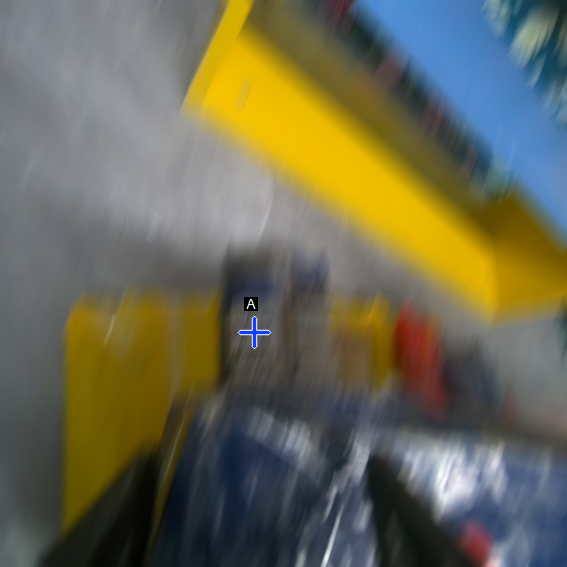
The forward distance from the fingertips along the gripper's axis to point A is five inches.
